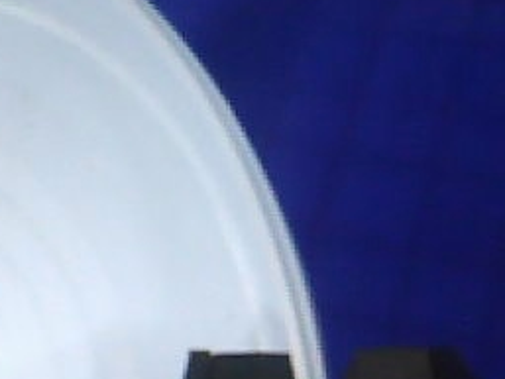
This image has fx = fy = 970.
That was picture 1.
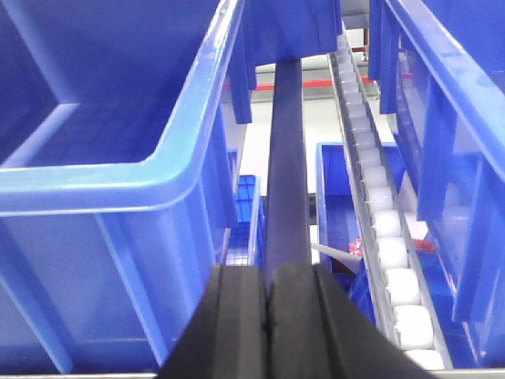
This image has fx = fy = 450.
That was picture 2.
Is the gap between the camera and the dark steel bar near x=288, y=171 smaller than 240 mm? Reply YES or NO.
NO.

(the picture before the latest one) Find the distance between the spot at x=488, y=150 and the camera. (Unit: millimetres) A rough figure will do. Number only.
362

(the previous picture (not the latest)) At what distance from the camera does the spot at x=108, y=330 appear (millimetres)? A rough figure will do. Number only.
148

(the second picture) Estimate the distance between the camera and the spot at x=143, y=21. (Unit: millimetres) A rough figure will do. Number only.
592

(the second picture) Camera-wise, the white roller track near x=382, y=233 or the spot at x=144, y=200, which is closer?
spot at x=144, y=200

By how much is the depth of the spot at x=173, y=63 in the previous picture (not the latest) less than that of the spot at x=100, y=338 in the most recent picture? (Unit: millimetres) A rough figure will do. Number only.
156

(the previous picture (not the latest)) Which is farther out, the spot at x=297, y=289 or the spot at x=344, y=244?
spot at x=344, y=244

